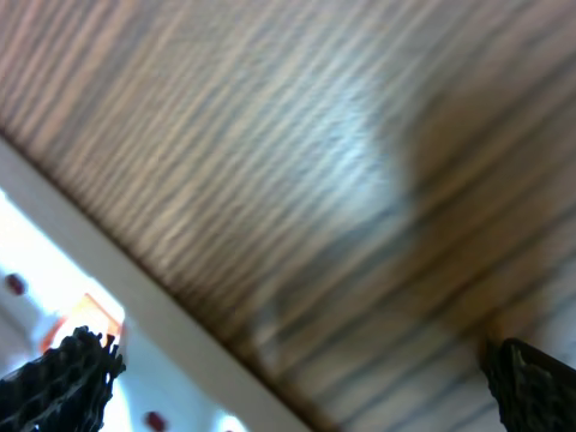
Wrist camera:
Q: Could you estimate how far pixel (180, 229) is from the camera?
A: 12.0cm
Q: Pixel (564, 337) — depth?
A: 9.0cm
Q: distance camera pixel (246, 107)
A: 10.6cm
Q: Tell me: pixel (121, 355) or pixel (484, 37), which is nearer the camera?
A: pixel (484, 37)
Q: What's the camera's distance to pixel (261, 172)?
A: 10.8cm
